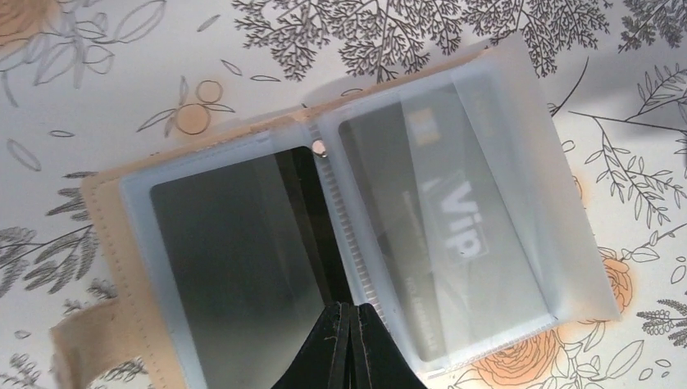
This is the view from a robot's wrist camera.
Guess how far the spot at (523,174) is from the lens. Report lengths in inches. Relative to the camera, the spot at (523,174) sits at a depth of 4.9 in.
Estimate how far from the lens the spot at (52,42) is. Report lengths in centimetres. The camera sees the spot at (52,42) at a depth of 11.6 cm.
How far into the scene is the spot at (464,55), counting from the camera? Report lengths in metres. The z-distance from the camera to the spot at (464,55) is 0.131 m.
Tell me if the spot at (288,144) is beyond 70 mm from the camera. Yes
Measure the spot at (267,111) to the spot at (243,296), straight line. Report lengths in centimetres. The actual distance between the spot at (267,111) and the spot at (243,296) is close to 6.3 cm.
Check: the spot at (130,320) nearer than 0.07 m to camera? No
